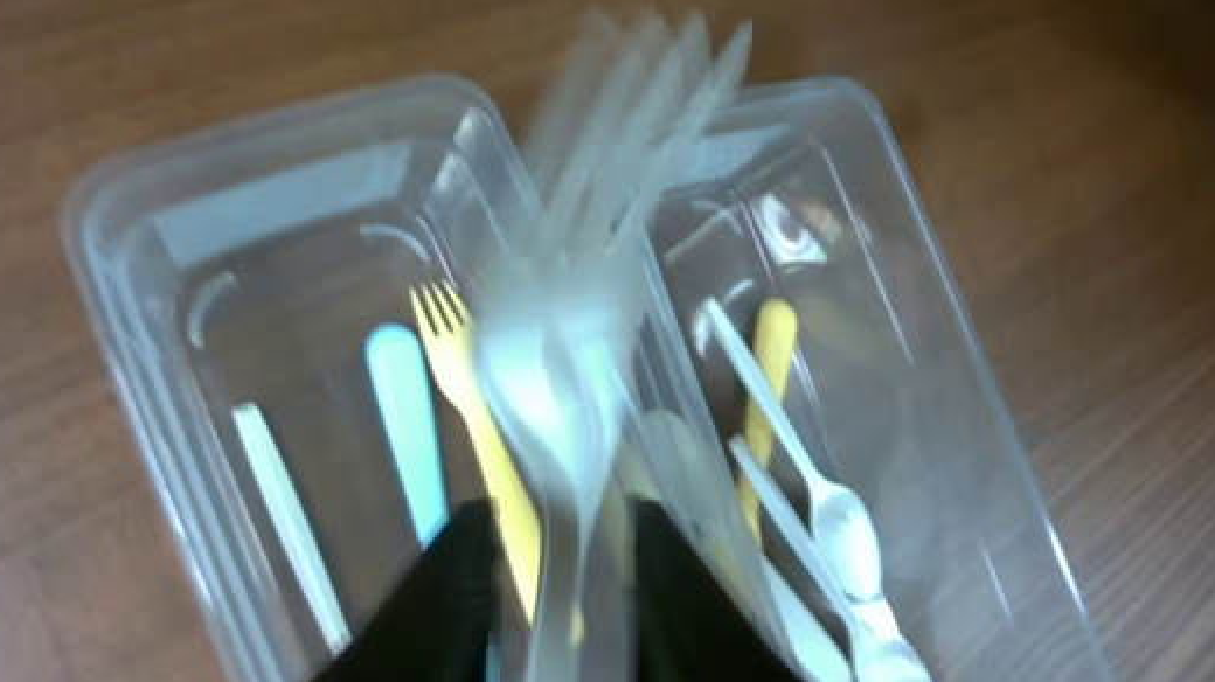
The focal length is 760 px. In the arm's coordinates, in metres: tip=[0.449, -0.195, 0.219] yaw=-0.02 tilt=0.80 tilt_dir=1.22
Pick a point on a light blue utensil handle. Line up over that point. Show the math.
Light blue utensil handle: at (396, 358)
Going straight down, the gripper lands at: (379, 508)
Offset right in the image ≈ 0.002 m
Offset up in the image ≈ 0.060 m
Image right, in the arm's axes = (cos(yaw), sin(yaw)) = (cos(-0.02), sin(-0.02)) = (1.000, -0.020)
Image up, in the arm's axes = (-sin(yaw), cos(yaw)) = (0.020, 1.000)
Move = offset right * image right + offset up * image up = 0.002 * (1.000, -0.020) + 0.060 * (0.020, 1.000) = (0.003, 0.060) m
New position = tip + move = (0.449, -0.195) + (0.003, 0.060) = (0.452, -0.135) m
Distance to move = sqrt(0.003^2 + 0.060^2) = 0.060 m
Lined up already (within 0.02 m)? 0.060 >= 0.02, so no
